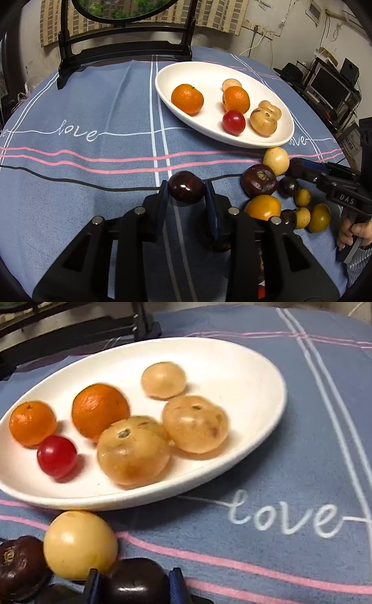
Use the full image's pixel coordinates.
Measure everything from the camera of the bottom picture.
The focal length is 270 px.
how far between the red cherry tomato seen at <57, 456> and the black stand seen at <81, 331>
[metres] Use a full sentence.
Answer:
Measured in 3D, the distance from the red cherry tomato seen at <57, 456> to the black stand seen at <81, 331> is 0.314 metres.
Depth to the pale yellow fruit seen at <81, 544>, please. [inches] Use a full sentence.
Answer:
The pale yellow fruit seen at <81, 544> is at a depth of 4.6 inches.
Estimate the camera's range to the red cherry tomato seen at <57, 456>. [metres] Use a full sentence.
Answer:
In camera coordinates, the red cherry tomato seen at <57, 456> has a depth of 0.169 metres.
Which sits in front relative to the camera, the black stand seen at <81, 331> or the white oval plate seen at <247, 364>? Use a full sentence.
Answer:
Of the two, the black stand seen at <81, 331> and the white oval plate seen at <247, 364>, the one nearest the camera is the white oval plate.
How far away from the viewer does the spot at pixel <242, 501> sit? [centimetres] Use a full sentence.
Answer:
Seen from the camera, the spot at pixel <242, 501> lies at a depth of 15.5 centimetres.
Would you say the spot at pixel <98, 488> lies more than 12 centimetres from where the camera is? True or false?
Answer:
True
